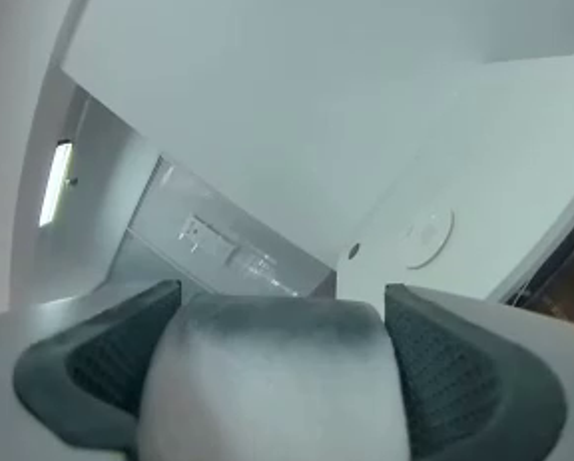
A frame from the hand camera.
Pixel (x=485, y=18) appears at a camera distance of 26.7 in.
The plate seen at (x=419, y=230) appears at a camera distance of 27.1 in.
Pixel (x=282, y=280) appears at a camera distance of 167.6 in.
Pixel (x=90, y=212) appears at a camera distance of 162.1 in.
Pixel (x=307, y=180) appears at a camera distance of 41.1 in.
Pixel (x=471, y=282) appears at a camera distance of 18.2 in.
